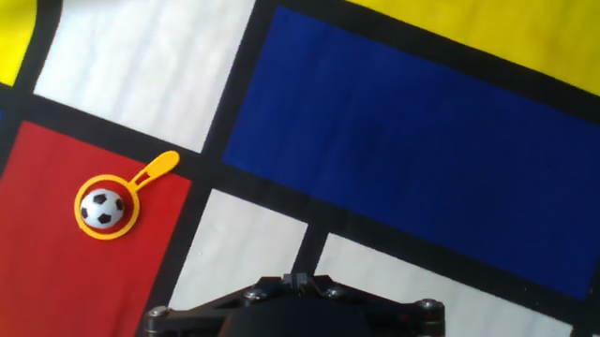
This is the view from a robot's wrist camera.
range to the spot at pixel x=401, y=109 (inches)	16
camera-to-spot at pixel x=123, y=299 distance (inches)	16
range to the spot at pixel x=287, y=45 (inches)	16
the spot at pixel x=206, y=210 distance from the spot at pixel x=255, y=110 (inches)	4
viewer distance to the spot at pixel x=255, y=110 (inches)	16
